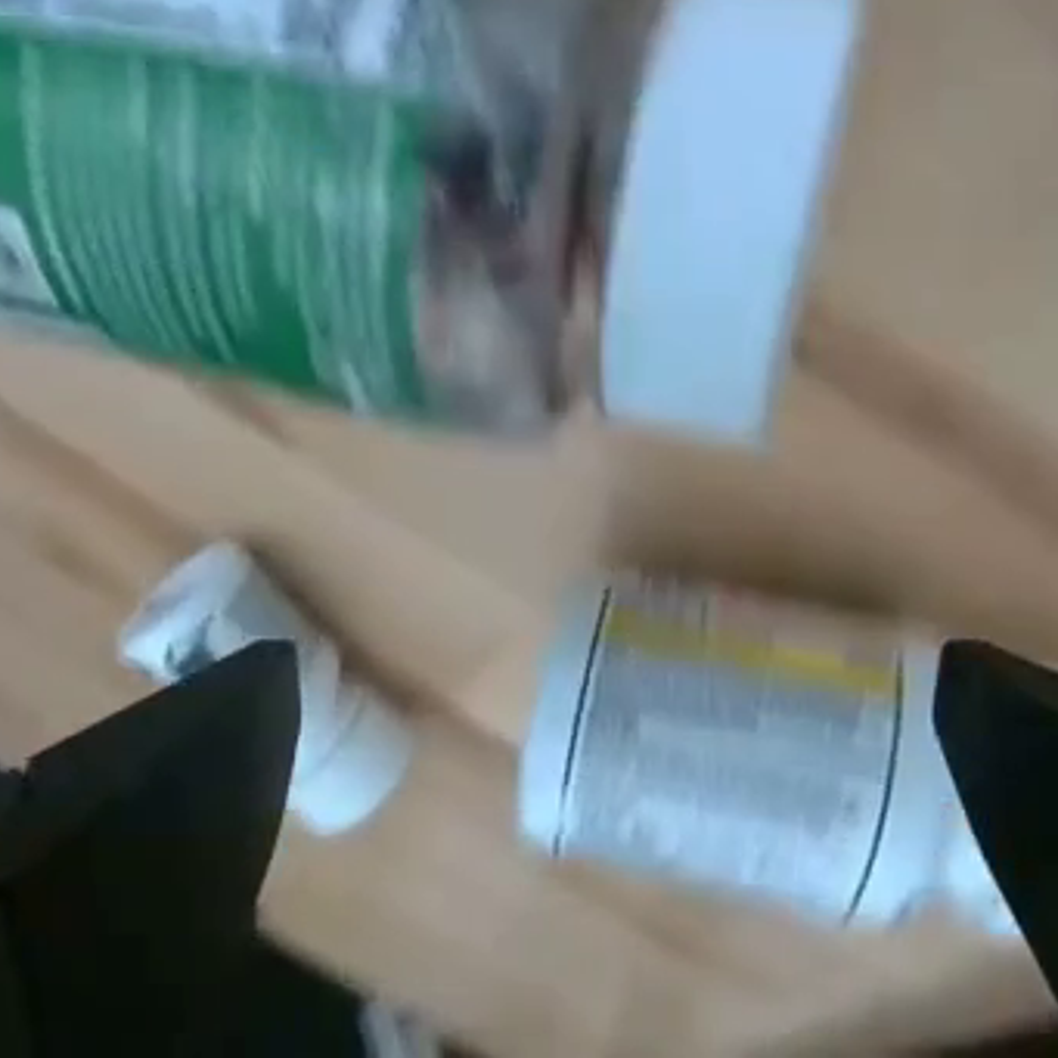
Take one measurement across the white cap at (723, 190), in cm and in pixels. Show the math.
Real size ≈ 1.7 cm
Opposite edges: (626, 169), (817, 212)
Apparent size = √((817 - 626)² + (212 - 169)²) = 196 px
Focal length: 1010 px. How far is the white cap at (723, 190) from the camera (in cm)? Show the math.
Distance = focal length × real size / apparent size = 1010 × 1.7 / 196 = 8.8 cm
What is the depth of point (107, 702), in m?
0.304
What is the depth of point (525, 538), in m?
0.202
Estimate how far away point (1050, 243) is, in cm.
13.4
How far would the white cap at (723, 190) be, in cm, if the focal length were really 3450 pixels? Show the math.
Distance = focal length × real size / apparent size = 3450 × 1.7 / 196 = 29.9 cm
